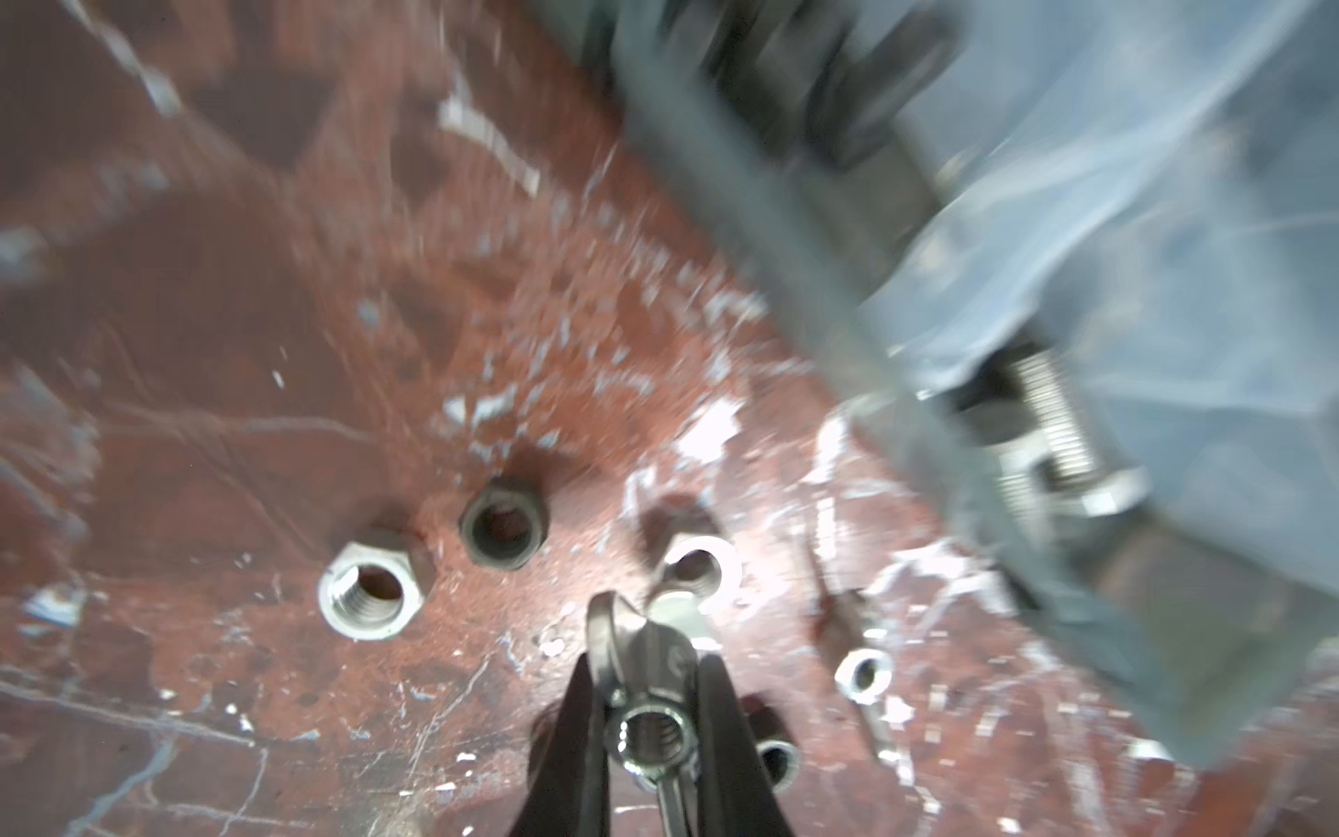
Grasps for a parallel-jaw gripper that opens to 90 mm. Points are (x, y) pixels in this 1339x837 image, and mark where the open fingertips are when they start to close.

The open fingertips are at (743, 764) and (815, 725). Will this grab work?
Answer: Yes

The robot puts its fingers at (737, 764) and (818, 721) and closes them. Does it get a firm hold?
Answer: Yes

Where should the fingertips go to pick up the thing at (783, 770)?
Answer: [[734, 760], [817, 715]]

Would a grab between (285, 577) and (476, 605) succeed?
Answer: Yes

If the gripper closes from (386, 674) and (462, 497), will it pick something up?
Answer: No

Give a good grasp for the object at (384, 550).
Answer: [[308, 524], [457, 619]]

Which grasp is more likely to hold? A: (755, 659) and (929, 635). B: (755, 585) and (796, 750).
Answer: A

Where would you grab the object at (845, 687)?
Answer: [[785, 627], [902, 665]]

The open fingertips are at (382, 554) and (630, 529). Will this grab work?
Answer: No

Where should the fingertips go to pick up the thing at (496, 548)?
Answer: [[500, 403], [512, 620]]

